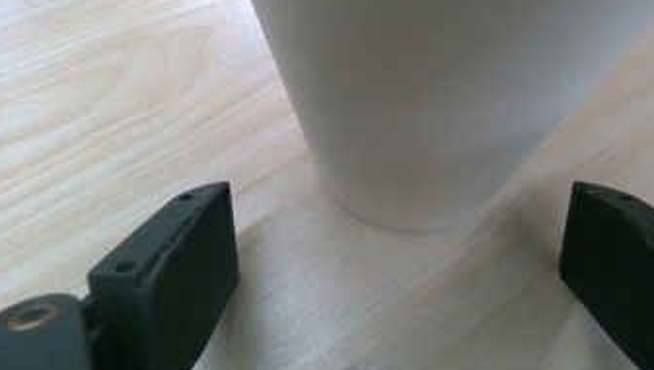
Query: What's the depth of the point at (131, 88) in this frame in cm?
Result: 13.3 cm.
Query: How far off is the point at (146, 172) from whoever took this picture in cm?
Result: 11.9 cm.
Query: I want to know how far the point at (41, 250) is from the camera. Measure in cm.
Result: 10.9 cm.
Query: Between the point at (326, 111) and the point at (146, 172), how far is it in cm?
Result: 7.6 cm.
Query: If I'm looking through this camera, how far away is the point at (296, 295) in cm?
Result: 10.0 cm.
